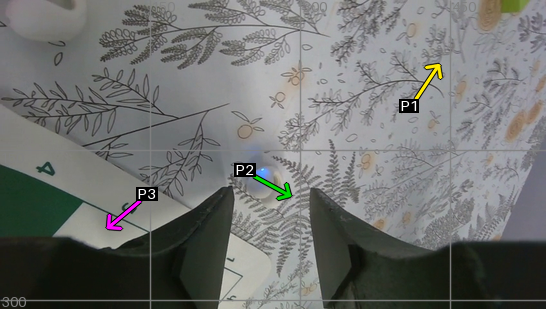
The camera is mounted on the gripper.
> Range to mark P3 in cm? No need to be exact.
13 cm
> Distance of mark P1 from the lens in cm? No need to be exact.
22 cm
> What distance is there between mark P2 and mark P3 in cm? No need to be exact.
11 cm
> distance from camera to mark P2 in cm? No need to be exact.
19 cm
